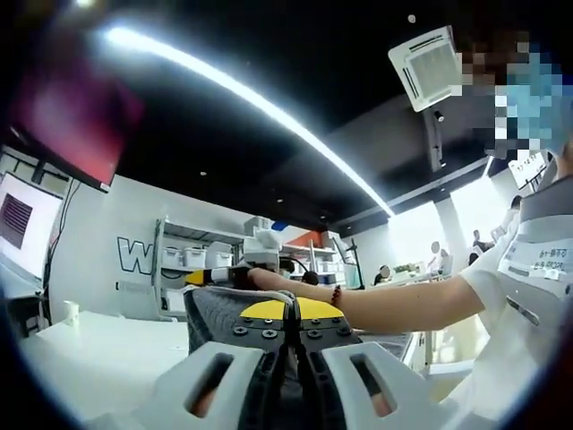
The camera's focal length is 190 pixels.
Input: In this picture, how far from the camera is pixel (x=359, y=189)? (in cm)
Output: Around 397.9 cm.
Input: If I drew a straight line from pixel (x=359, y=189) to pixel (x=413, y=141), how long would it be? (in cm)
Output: Somewhere around 163.0 cm.
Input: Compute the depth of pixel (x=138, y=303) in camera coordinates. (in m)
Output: 1.326 m or so.
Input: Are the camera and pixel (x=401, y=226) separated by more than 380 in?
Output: no
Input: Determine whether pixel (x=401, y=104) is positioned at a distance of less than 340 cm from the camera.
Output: yes
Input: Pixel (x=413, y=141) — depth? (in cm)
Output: It's roughly 277.1 cm from the lens.
